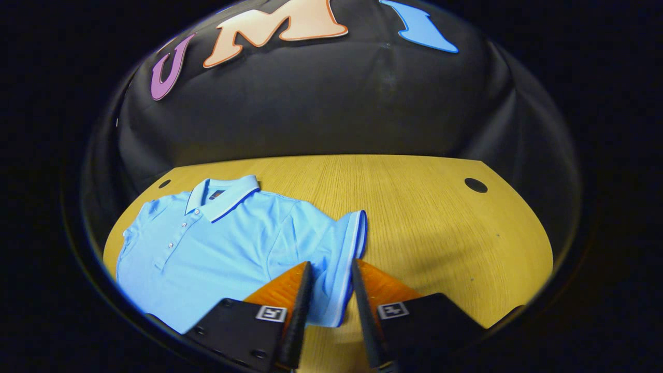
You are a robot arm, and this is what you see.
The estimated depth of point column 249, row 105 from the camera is 311 mm.
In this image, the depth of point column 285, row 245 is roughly 173 mm.
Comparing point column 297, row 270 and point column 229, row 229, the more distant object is point column 229, row 229.
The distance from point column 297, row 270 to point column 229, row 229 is 138 mm.
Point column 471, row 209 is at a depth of 187 mm.
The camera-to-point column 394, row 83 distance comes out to 273 mm.
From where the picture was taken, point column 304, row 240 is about 177 mm away.
